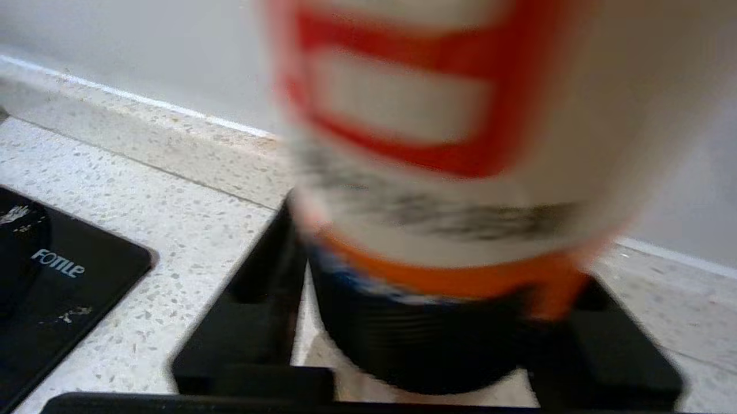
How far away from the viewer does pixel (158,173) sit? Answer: about 25.1 cm
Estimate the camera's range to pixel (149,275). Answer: about 19.7 cm
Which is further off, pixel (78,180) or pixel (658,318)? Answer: pixel (78,180)
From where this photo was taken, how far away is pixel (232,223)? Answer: about 22.4 cm
